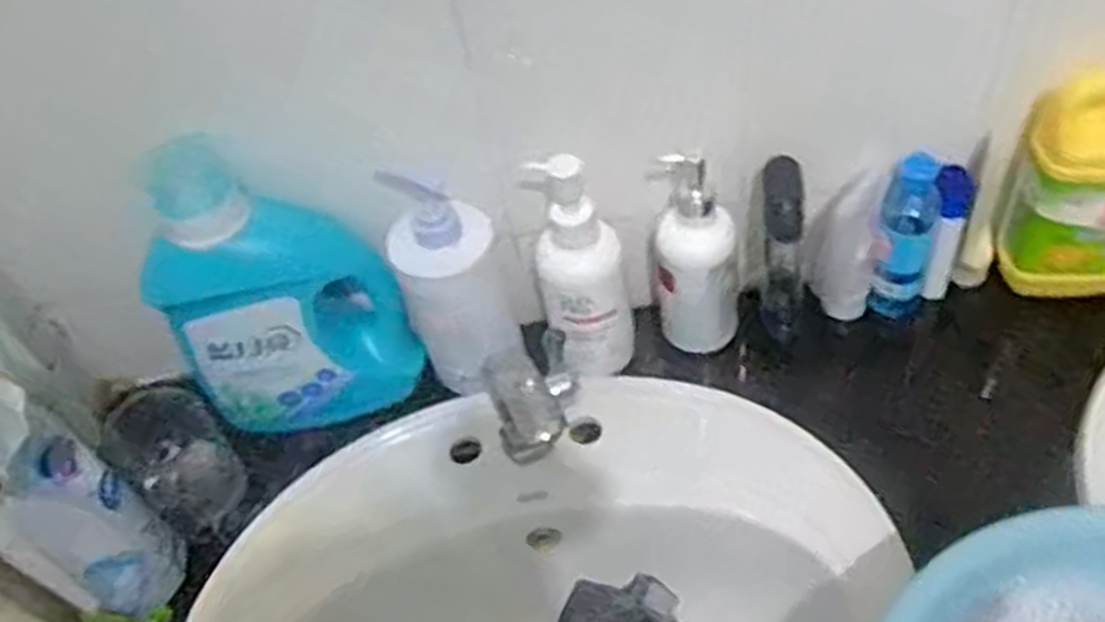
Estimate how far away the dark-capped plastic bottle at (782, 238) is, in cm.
82.2
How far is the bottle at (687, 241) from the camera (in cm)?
80.8
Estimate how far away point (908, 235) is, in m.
0.804
